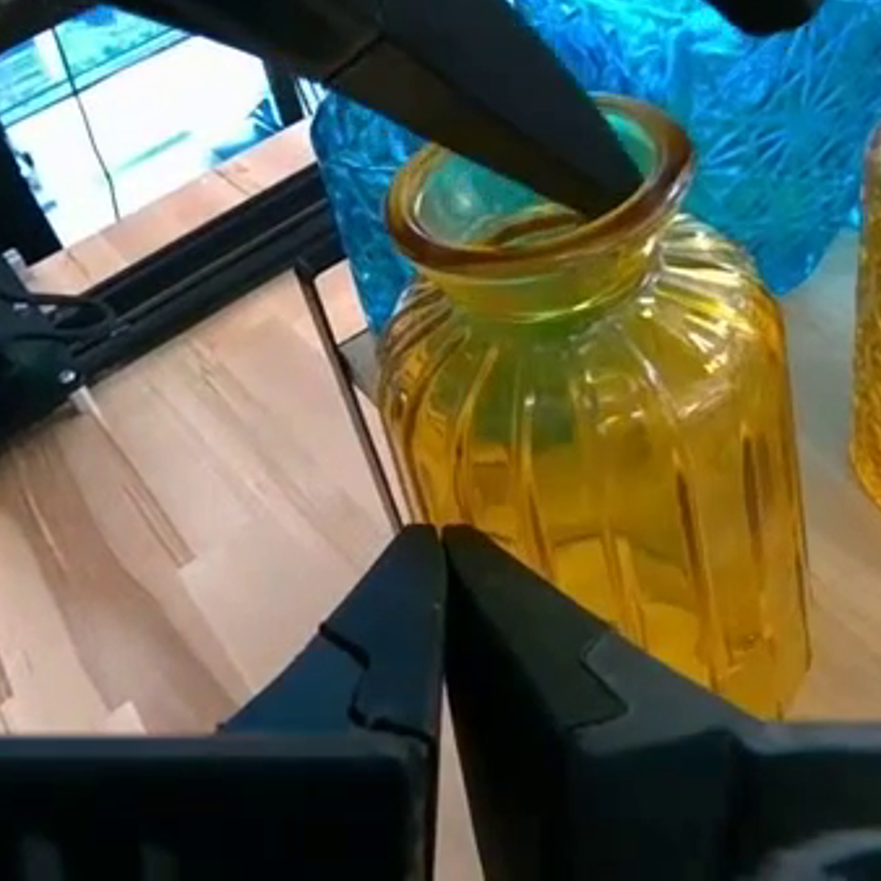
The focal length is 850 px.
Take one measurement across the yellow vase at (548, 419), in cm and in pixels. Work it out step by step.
Physical span: about 5.3 cm
Edges: (389, 434), (789, 397)
Span in the image = sqrt((789 - 389)^2 + (434 - 397)^2) = 402 px
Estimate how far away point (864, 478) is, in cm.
17.7
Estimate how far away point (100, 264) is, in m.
0.640
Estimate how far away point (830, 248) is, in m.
0.233
